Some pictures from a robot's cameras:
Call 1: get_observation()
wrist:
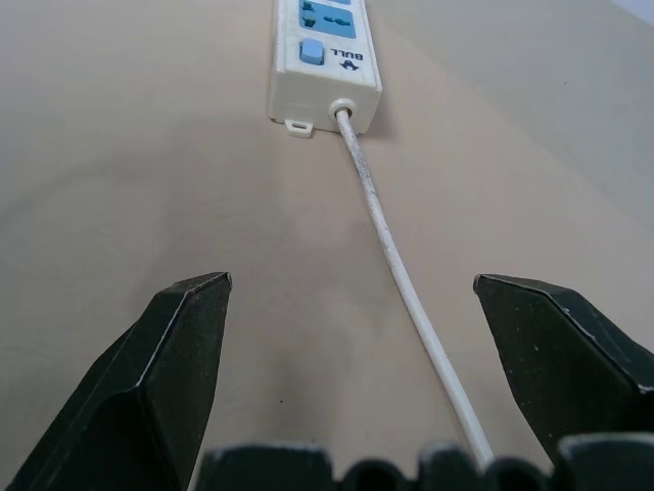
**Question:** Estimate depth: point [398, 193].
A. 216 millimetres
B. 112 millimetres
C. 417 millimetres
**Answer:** A.

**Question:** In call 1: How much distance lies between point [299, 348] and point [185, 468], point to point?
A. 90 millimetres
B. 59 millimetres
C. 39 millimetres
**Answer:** A.

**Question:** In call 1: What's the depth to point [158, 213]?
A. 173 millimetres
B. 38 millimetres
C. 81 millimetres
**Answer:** A.

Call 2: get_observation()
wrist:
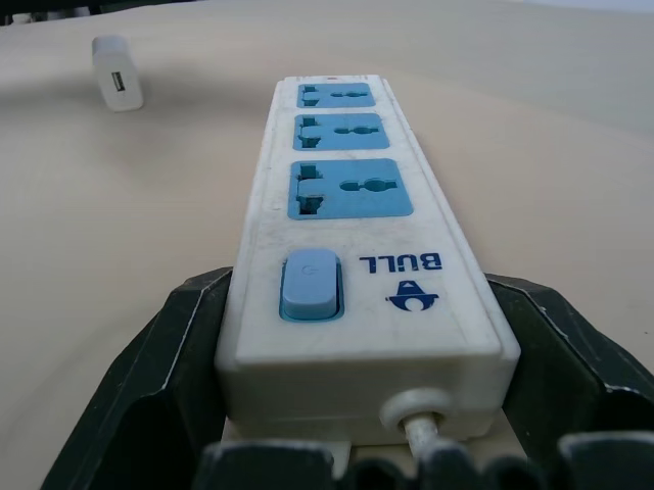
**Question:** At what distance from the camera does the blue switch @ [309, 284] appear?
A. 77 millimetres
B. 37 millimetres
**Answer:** A.

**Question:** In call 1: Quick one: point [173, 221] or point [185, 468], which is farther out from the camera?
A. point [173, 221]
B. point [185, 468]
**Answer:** A.

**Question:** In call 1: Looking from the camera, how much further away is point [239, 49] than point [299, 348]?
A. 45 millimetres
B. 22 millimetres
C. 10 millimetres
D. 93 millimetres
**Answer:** D.

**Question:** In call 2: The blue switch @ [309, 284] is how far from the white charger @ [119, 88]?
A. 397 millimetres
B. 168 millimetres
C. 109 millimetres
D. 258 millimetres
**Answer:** D.

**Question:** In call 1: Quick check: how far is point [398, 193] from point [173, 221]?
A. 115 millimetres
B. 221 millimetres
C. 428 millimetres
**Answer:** A.

